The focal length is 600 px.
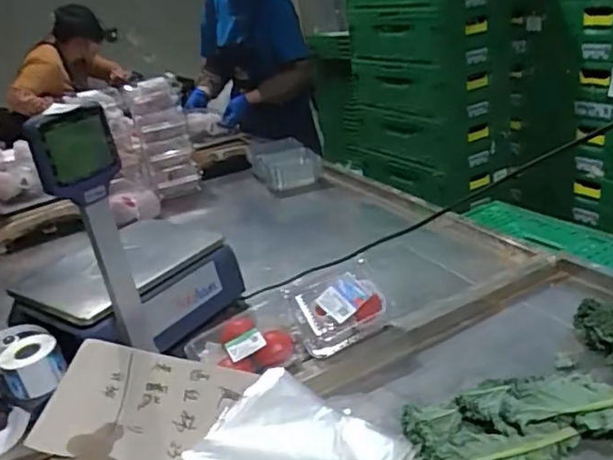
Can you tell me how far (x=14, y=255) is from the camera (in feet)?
5.289

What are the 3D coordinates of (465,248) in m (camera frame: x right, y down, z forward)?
(0.352, 0.041, 1.313)

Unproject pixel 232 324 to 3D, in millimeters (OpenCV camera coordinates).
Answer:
(-121, 155, 993)

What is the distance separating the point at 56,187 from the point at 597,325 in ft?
2.790

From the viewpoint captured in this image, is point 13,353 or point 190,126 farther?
point 190,126

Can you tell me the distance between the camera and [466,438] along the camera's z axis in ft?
2.540

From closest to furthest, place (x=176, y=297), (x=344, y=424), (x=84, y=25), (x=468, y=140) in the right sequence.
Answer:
1. (x=344, y=424)
2. (x=176, y=297)
3. (x=468, y=140)
4. (x=84, y=25)

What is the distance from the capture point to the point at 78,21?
266.3cm

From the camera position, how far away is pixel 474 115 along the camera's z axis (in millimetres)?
2229

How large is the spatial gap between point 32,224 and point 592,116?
1.808m

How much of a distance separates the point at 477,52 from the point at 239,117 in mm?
894

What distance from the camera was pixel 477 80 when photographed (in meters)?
2.192

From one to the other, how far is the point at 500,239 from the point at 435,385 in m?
0.496

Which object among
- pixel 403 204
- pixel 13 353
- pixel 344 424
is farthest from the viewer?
pixel 403 204

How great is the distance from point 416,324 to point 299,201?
76.8cm

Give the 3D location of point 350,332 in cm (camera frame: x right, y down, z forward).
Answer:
(7.4, 16.9, 98.9)

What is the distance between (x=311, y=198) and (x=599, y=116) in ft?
3.461

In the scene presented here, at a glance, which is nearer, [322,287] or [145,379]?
[145,379]

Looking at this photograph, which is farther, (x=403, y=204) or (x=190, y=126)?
(x=190, y=126)

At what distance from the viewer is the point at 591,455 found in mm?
761

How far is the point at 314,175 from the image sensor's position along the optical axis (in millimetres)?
1795

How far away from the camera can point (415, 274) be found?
1259 mm

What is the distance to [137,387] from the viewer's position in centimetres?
89.3
